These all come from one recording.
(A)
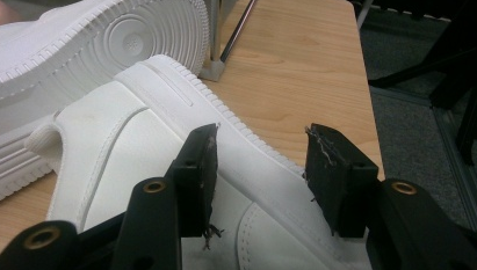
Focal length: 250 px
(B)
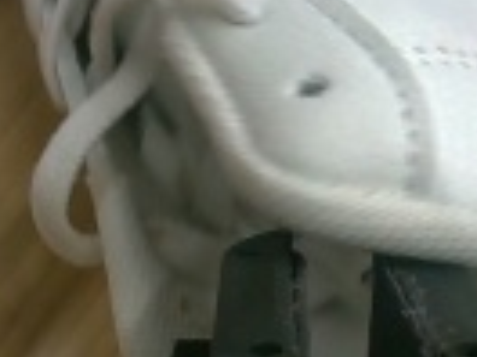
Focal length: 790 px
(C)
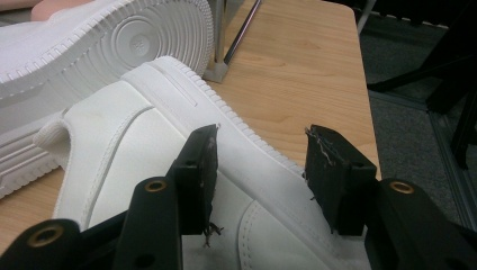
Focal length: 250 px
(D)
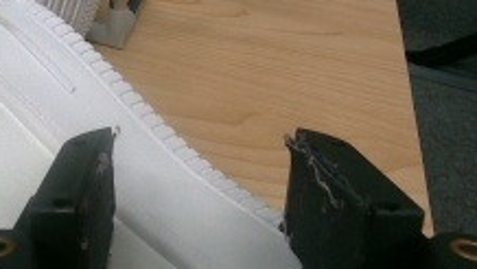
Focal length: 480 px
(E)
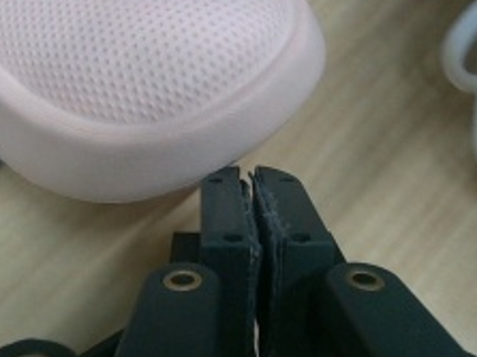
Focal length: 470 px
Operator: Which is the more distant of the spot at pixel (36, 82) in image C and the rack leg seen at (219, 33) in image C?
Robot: The rack leg seen at (219, 33) in image C is the farther one.
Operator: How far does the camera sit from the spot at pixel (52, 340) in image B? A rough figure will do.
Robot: That's 175 mm.
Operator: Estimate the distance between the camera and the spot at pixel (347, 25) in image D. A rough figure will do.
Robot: Depth: 346 mm.
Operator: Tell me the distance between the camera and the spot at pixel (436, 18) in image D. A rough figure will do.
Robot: Close to 1611 mm.
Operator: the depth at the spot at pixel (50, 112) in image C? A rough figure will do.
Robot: Somewhere near 155 mm.
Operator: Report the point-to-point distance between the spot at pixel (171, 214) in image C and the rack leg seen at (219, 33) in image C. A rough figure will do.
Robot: About 218 mm.
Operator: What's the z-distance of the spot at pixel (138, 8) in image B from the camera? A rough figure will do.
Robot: Close to 131 mm.
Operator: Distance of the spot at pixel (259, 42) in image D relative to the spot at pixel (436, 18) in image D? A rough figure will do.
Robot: 1458 mm or so.
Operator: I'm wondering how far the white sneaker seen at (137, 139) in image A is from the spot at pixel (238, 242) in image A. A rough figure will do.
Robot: I get 66 mm.
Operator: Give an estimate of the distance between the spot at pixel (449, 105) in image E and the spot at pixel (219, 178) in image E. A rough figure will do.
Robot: ~95 mm
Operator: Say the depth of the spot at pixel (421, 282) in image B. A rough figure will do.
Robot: Its depth is about 91 mm.
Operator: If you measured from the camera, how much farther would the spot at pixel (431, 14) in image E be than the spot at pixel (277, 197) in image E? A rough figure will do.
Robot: Roughly 82 mm.
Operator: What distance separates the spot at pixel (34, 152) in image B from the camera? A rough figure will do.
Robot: Roughly 207 mm.
